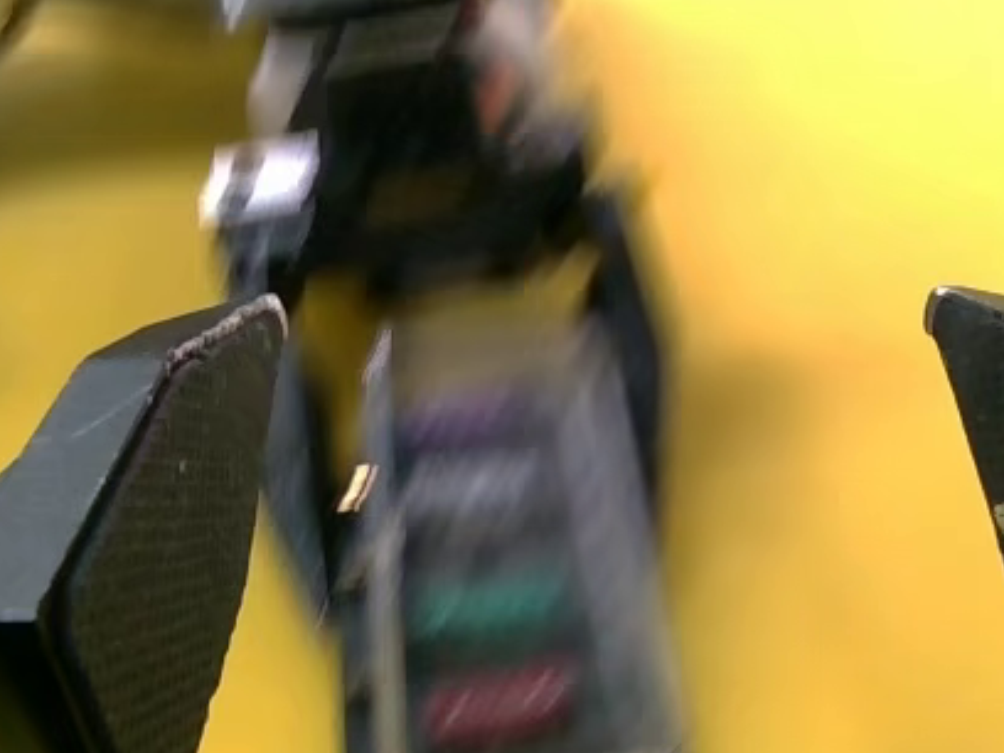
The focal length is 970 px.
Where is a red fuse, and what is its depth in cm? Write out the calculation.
Location: (500, 707)
Edges: (422, 724), (574, 694)
Size in pixels = sqrt((574 - 422)**2 + (724 - 694)**2) = 155 px
Real size ~ 2.1 cm
Distance from the camera = focal length * real size / size in pixels = 970 * 2.1 / 155 = 13.1 cm
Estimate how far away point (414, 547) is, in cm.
14.6
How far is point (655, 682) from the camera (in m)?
0.133
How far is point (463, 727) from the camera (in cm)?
13.1
